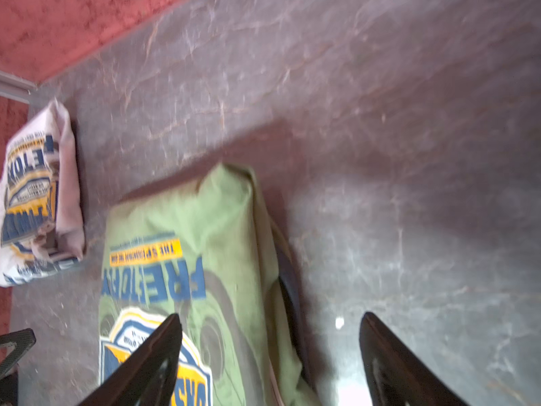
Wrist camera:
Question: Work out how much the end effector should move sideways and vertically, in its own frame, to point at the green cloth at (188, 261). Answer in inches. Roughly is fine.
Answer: 2 inches to the left, 1 inch down

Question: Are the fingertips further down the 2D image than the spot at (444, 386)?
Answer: no

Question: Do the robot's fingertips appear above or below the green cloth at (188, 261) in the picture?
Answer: below

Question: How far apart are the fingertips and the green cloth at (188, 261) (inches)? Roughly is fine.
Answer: 4 inches

